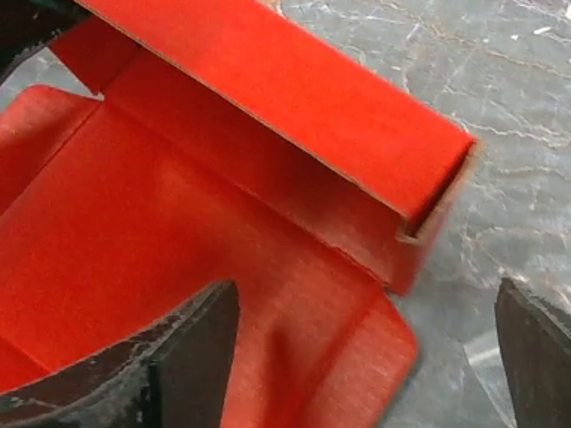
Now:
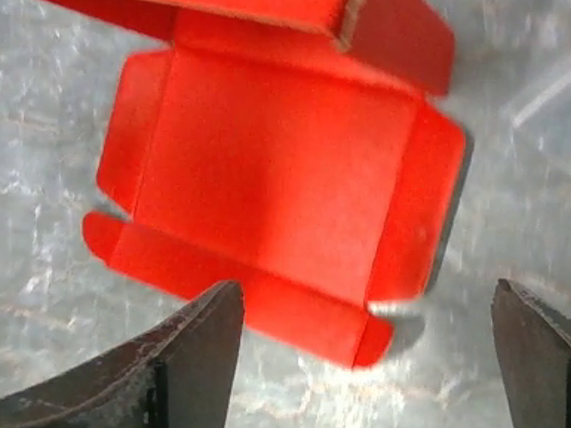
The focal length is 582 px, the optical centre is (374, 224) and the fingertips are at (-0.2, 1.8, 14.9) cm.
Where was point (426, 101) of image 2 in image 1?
[384, 294]
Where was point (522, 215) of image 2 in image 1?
out of view
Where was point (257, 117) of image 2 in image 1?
[172, 226]
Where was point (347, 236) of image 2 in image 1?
[239, 408]
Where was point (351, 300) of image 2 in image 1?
out of view
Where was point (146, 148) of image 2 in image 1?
[0, 203]
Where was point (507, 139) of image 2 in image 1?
[457, 375]
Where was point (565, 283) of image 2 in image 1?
out of view
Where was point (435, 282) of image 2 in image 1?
out of view
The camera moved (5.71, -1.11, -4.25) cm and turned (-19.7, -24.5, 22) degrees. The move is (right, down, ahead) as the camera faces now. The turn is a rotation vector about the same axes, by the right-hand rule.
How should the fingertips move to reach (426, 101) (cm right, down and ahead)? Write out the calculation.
Match in image 1: (384, 294)
Lens distortion: small
Corrected for the turn = (384, 294) rotated by (19.7, 24.5, -22) degrees = (639, 26)
Disparity in x = 639 − 426 = 213 px
Pixels from centre = 639 − 374 = 265 px
Depth = (focal length × move right − pixels from centre × move ahead) ÷ disparity = (582 × 5.71 − 265 × (-4.25)) ÷ 213 = (3323.22 − (-1126.25)) ÷ 213 = 4449.47 ÷ 213 = 20.9 cm
Right of the camera = (x − centre x) × depth ÷ focal length = (426 − 374) × 20.9 ÷ 582 = 1.9 cm
Down from the camera = (y − centre y) × depth ÷ focal length = (101 − 224) × 20.9 ÷ 582 = -4.4 cm
Offset = (right, down, depth) − fingertips = (1.9, -4.4, 20.9) − (-0.2, 1.8, 14.9) = (2.1, -6.2, 6.0) cm
Between the fingers? no
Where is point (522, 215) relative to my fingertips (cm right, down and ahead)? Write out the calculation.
Match in image 1: out of view, so can't triangulate
Depth ≈ 19.7 cm
Right of the camera = (x − centre x) × depth ÷ focal length = (522 − 374) × 19.7 ÷ 582 = 5.0 cm
Down from the camera = (y − centre y) × depth ÷ focal length = (215 − 224) × 19.7 ÷ 582 = -0.3 cm
Offset = (right, down, depth) − fingertips = (5.0, -0.3, 19.7) − (-0.2, 1.8, 14.9) = (5.2, -2.1, 4.8) cm
Between the fingers? no
